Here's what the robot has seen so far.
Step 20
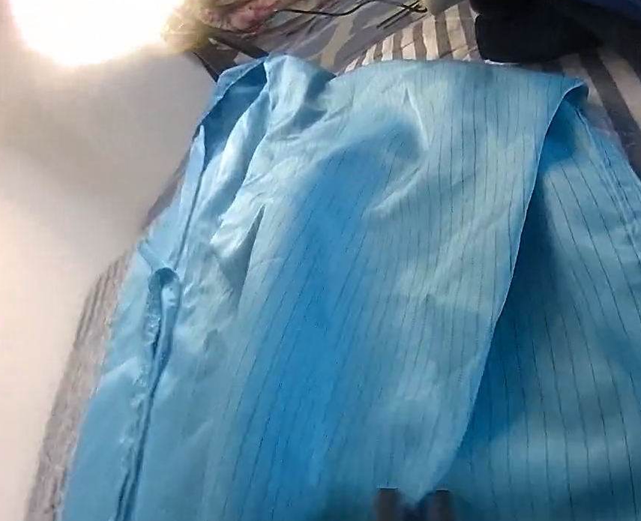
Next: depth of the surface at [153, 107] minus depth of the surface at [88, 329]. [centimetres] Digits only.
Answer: 32.7
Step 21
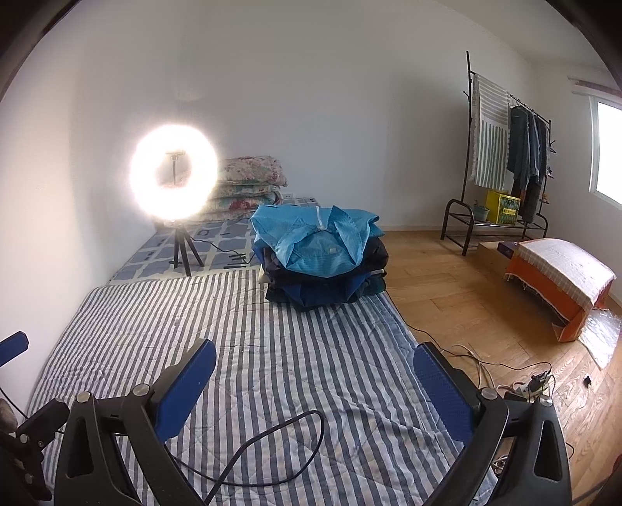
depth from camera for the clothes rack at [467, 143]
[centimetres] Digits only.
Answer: 171.7
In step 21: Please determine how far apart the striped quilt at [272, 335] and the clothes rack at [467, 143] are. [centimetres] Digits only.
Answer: 239.9
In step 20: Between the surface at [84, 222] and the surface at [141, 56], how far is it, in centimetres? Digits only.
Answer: 43.0
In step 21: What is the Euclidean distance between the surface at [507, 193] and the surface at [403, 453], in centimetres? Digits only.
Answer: 255.8
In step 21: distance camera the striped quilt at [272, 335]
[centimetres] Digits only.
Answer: 49.7
